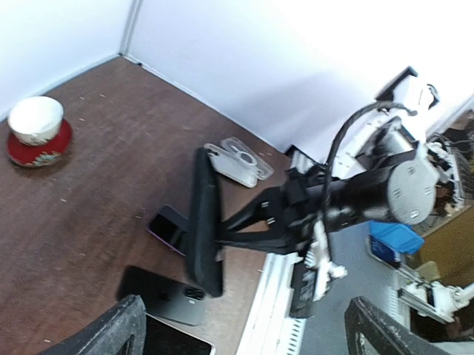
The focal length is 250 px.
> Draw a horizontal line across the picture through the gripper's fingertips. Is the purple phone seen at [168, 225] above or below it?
Above.
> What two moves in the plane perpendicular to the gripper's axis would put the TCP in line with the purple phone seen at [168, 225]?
149 millimetres to the left / 174 millimetres down.
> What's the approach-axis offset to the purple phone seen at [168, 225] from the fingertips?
About 325 millimetres.
